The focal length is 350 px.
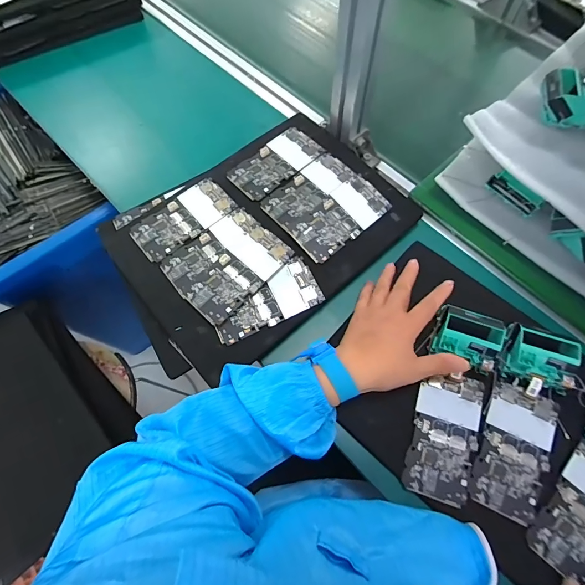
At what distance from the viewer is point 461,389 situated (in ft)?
1.31

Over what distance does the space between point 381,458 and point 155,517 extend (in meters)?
0.24

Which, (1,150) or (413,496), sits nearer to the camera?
(413,496)

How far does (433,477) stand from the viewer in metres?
0.37

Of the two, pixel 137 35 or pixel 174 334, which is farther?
pixel 137 35

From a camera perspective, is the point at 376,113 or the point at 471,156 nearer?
the point at 471,156

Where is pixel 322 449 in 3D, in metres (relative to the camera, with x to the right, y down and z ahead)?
(0.029, 0.156, 0.348)

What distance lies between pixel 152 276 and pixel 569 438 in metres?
0.51

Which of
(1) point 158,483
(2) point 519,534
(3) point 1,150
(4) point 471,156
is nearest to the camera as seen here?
(1) point 158,483

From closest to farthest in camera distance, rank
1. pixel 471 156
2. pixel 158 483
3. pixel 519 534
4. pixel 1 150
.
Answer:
pixel 158 483, pixel 519 534, pixel 471 156, pixel 1 150

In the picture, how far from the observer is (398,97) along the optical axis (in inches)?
25.44

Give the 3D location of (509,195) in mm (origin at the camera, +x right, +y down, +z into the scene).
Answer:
(293, -131, 474)

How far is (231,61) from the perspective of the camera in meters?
0.63

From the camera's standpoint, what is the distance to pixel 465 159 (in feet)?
1.62

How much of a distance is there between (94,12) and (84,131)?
24.5 cm

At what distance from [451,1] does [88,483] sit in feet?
3.15

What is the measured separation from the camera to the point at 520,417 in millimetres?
387

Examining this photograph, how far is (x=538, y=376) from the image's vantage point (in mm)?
389

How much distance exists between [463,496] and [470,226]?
1.070 feet

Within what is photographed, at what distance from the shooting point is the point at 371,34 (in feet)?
1.24

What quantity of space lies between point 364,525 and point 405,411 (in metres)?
0.15

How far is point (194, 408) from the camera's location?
1.154ft

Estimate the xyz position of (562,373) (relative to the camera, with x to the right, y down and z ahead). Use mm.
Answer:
(292, 87, 380)
